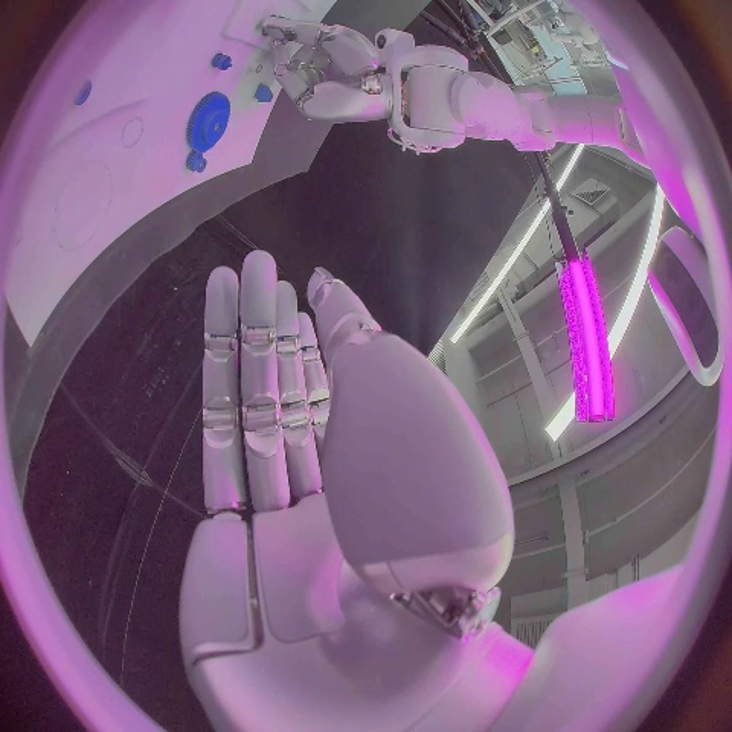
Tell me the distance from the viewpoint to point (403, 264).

113.6 cm.

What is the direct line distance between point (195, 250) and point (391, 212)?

94.1 cm.

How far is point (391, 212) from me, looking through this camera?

97.2 cm.

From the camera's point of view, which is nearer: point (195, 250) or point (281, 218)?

Point (195, 250).

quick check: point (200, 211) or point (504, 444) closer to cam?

Point (200, 211).

